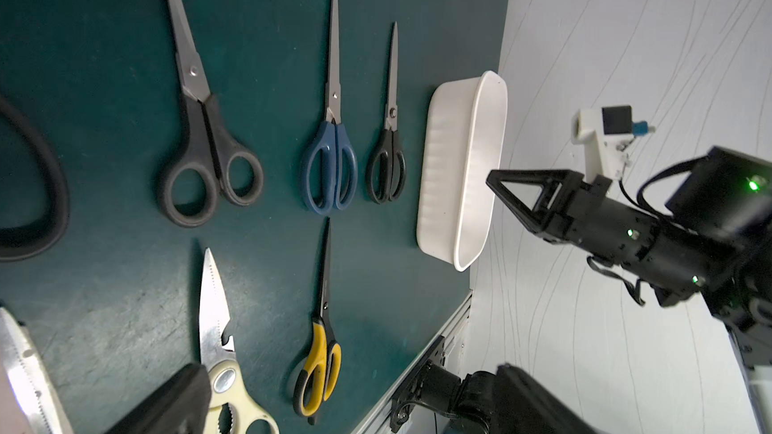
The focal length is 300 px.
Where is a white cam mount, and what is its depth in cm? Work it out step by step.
Location: (607, 130)
Edge pixels: (610, 107), (616, 180)
Size in the image = sqrt((616 - 610)^2 + (180 - 107)^2) = 73 px
True size: about 7.3 cm
Distance = focal length * true size / size in the image = 300 * 7.3 / 73 = 30.0 cm
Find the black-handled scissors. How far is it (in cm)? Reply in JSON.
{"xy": [38, 232], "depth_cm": 12.1}
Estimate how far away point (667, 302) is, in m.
0.30
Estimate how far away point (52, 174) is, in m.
0.12
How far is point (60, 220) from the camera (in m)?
0.12
